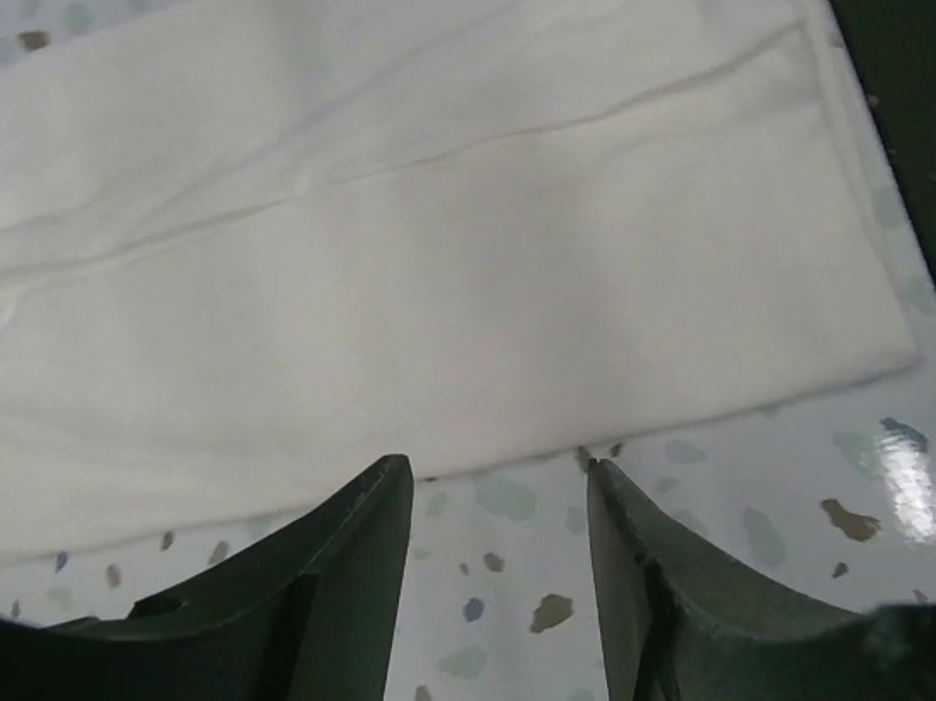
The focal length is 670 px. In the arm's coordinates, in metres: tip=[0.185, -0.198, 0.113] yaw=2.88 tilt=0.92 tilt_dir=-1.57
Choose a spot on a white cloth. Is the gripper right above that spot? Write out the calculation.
White cloth: at (653, 263)
Where the gripper would land: (596, 437)
Gap right in the image ~ 0.021 m
Gap up in the image ~ 0.064 m
Image right, in the arm's axes = (cos(yaw), sin(yaw)) = (cos(2.88), sin(2.88)) = (-0.966, 0.259)
Image up, in the arm's axes = (-sin(yaw), cos(yaw)) = (-0.259, -0.966)
Move = gap right * image right + gap up * image up = 0.021 * (-0.966, 0.259) + 0.064 * (-0.259, -0.966) = (-0.037, -0.056) m
Target = tip + move = (0.185, -0.198) + (-0.037, -0.056) = (0.148, -0.254) m
Distance to move = sqrt((-0.037)**2 + (-0.056)**2) = 0.067 m
Lined up (within 0.02 m)? 0.067 >= 0.02, so no
